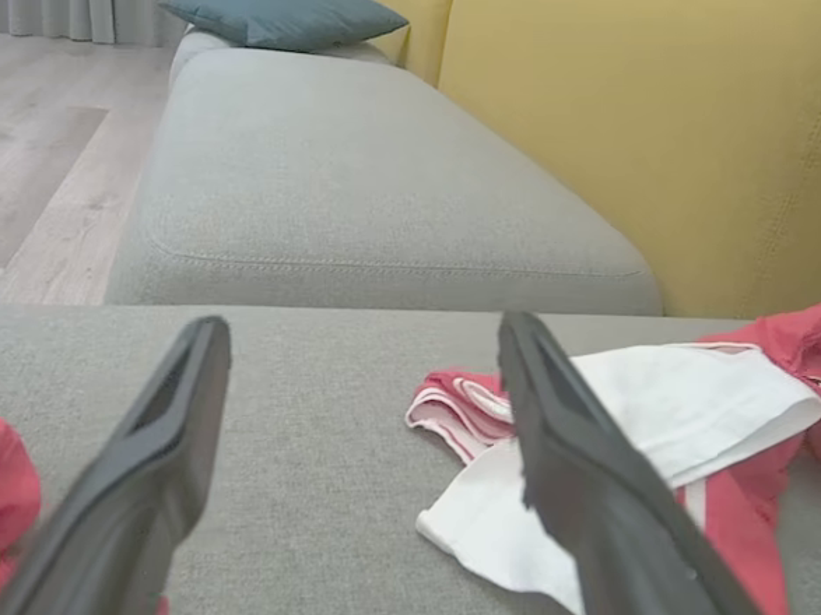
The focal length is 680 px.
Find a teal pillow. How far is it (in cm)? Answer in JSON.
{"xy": [276, 13], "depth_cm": 162.2}
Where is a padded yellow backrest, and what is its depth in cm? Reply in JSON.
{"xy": [785, 94], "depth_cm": 63.3}
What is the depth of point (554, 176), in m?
1.035
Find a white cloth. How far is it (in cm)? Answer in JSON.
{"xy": [704, 404], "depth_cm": 30.2}
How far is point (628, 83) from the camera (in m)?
0.877
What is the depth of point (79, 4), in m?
3.369
